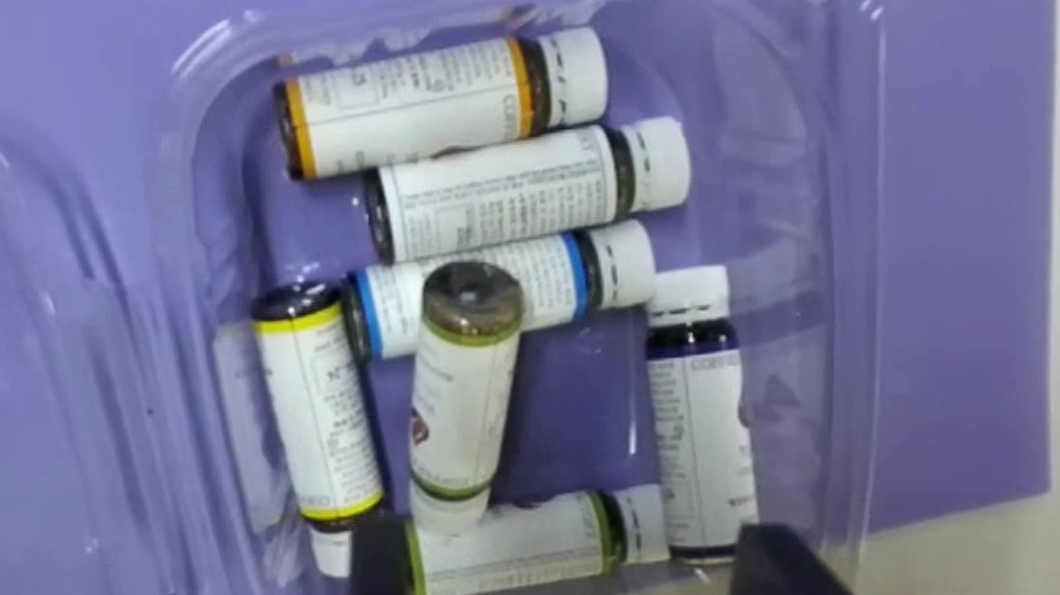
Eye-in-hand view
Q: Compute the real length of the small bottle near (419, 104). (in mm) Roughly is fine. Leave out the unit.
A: 79
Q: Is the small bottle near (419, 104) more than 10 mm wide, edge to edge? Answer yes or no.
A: Yes.
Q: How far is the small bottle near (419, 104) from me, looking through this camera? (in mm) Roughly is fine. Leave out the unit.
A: 272
